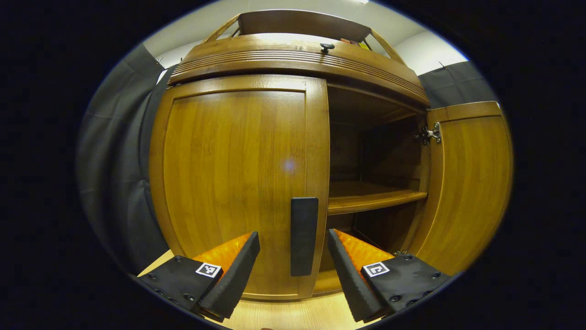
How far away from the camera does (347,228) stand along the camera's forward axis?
0.585m

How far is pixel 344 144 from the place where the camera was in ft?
1.716

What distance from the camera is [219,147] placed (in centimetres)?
17.5

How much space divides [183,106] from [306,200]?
0.779 feet

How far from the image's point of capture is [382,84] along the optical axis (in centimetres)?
18.8

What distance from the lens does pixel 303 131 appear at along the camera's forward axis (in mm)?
191

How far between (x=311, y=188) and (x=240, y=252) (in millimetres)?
131

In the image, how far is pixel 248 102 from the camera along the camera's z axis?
0.569ft

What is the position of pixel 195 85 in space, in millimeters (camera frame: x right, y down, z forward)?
(-149, -143, 153)

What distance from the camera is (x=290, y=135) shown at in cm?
18.9

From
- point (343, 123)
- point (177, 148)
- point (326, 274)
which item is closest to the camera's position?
point (177, 148)

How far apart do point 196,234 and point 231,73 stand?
29.0 cm

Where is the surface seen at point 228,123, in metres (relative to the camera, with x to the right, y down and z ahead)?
(-0.086, -0.066, 0.173)

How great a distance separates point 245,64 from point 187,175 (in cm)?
20.2

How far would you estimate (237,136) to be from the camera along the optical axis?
0.178 m

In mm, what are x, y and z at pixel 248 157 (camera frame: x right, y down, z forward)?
(-57, -14, 183)

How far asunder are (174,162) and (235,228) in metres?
0.144

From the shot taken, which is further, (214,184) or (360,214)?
(360,214)

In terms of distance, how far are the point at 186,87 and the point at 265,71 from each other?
13.1cm

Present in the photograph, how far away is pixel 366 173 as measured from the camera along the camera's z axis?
1.640 feet

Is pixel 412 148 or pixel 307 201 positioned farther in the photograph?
pixel 412 148

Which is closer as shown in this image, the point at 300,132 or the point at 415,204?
the point at 300,132

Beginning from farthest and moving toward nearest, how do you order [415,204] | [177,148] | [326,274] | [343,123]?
[343,123]
[326,274]
[415,204]
[177,148]
